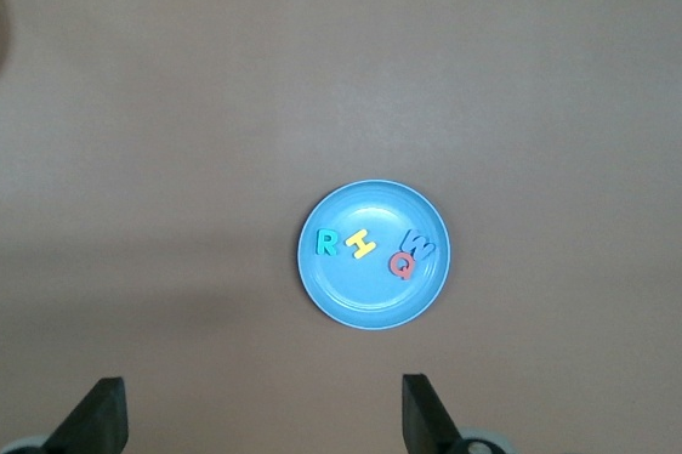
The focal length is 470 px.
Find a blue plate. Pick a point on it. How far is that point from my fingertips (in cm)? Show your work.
Where the fingertips would meet: pixel (265, 381), depth ≈ 16.4 cm
Blue plate: pixel (373, 242), depth ≈ 62.6 cm
Forward = object depth - fingertip depth = 62.6 - 16.4 = 46.2 cm
Right of the fingertips ≈ 11.3 cm
Down from the fingertips ≈ -1.8 cm
Straight-line distance = sqrt(forward^2 + right^2 + down^2) = sqrt(46.2^2 + 11.3^2 + (-1.8)^2) = 47.6 cm
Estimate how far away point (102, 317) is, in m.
0.640
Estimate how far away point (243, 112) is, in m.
0.617
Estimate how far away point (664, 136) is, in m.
0.615
